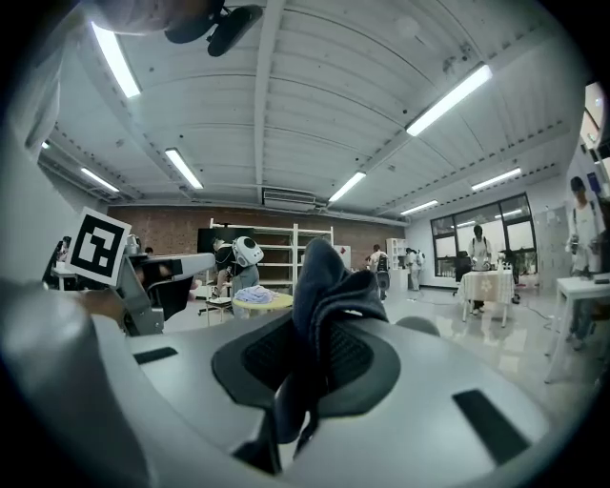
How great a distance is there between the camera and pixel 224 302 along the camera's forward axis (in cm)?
184.7

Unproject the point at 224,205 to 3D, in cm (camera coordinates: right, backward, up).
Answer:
(-229.2, -354.3, 92.6)

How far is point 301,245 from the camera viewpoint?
412.9cm

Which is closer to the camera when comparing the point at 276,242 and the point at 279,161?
the point at 279,161

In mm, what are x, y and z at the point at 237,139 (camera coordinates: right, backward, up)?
(-1100, -1841, 1544)

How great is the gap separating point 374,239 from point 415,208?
6.004 ft

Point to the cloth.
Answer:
(322, 282)

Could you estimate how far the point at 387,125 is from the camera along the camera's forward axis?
1555 mm

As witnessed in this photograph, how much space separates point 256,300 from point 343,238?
12.657 feet

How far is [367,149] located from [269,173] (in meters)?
1.978

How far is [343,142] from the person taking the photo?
1.998m

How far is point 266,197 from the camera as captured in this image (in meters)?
3.313

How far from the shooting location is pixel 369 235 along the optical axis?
4.989 meters

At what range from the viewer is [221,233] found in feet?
8.553

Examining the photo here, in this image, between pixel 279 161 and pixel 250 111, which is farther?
pixel 279 161

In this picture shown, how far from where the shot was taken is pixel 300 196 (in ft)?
11.580

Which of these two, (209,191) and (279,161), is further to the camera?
(209,191)

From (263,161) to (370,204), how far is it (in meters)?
3.483
